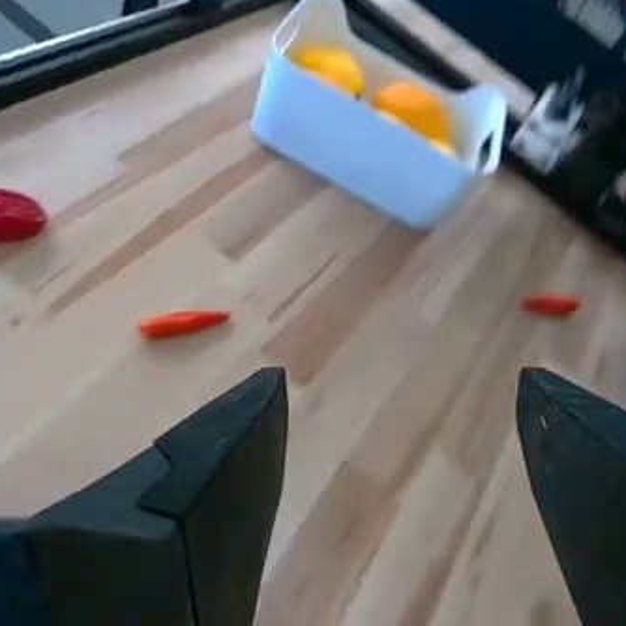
Q1. If I pad the canvas so the red pepper at (x=6, y=214) ends up centred, which side needs the extra padding, right or left?
A1. Left

Q2. Viewing the camera frame through a mirror by mistake, on which side of the gripper would the red pepper at (x=6, y=214) seem to be, left or right?
A2. Right

